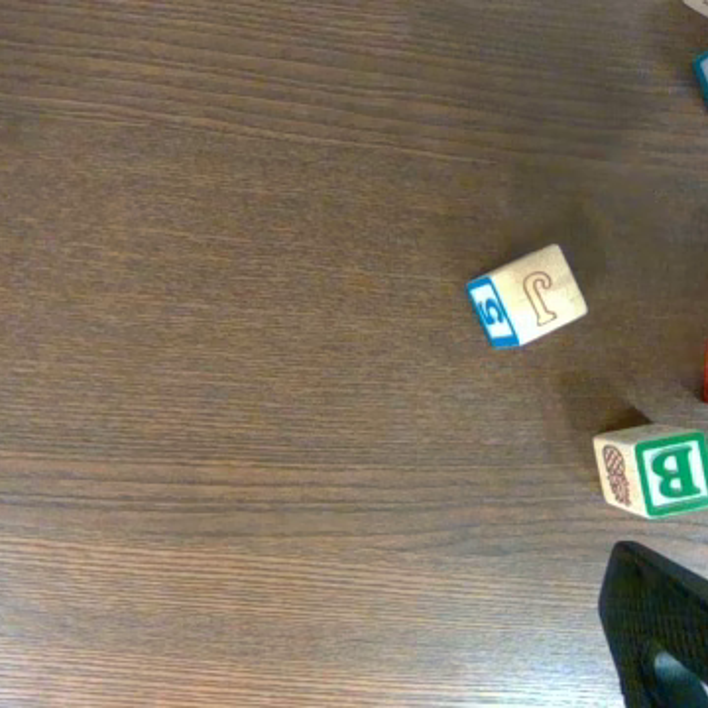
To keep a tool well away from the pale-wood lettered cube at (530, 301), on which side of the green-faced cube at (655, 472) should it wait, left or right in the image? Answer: right
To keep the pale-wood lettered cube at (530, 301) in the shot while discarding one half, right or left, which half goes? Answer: left
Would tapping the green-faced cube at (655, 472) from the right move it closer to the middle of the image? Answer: yes
